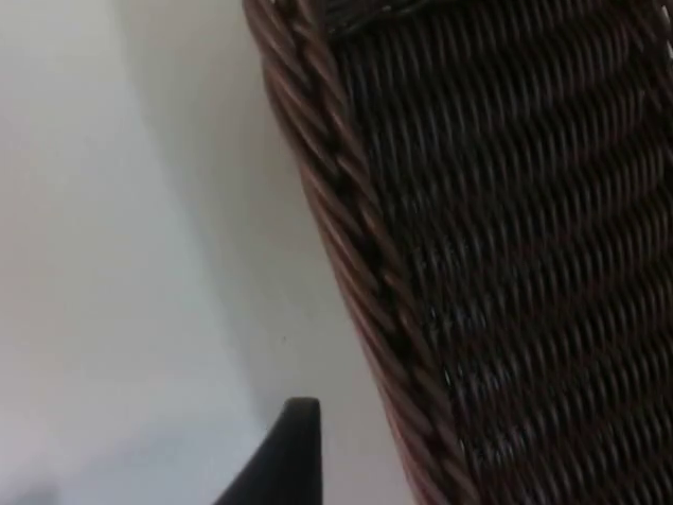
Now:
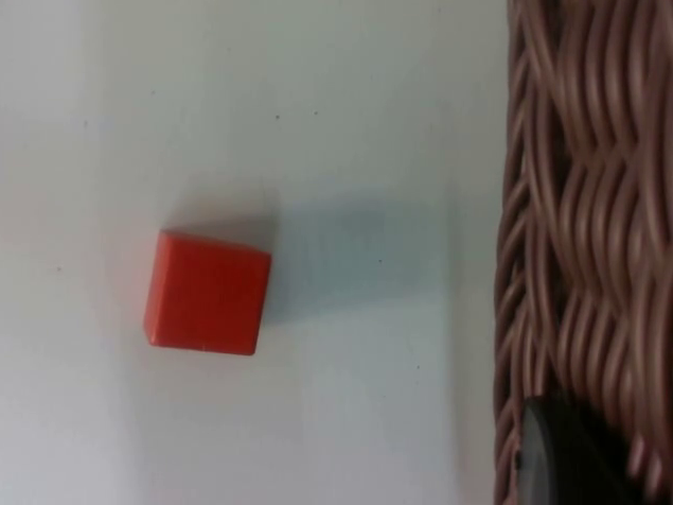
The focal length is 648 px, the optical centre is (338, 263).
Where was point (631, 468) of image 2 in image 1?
on the gripper
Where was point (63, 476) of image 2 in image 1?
out of view
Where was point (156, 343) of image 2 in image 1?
out of view
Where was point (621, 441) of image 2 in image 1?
on the gripper
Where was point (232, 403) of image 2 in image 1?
out of view
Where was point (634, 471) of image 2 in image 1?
on the gripper
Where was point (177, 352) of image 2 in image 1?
out of view
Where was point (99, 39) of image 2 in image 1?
out of view
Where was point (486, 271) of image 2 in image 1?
out of view
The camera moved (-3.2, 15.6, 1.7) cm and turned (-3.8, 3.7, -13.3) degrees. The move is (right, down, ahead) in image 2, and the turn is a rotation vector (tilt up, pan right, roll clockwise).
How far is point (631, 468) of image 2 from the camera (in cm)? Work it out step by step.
In image 1: it moves with the camera, so can't triangulate
Depth by eye ~ 11.3 cm
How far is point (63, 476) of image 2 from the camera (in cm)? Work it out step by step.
In image 1: out of view, so can't triangulate
Depth by eye ~ 19.2 cm
